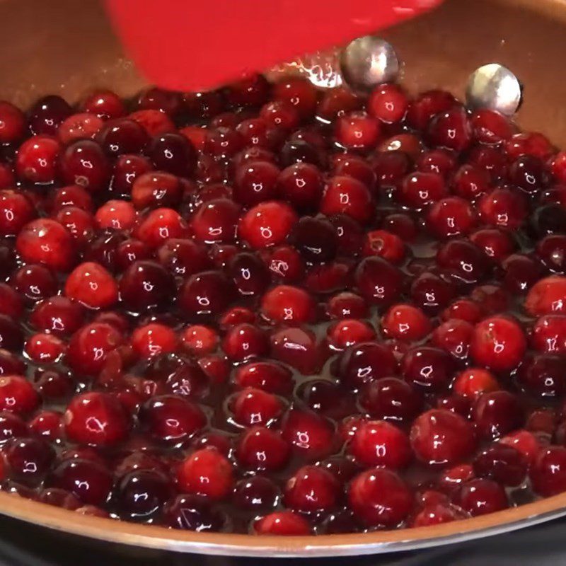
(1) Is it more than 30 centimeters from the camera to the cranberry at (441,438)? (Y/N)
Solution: Y
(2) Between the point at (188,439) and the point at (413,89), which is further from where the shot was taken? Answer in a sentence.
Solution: The point at (413,89) is further.
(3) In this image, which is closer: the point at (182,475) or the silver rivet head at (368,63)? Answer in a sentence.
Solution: The point at (182,475) is the nearer one.
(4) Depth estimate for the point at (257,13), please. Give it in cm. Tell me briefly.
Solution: Approximately 39.0 centimeters.
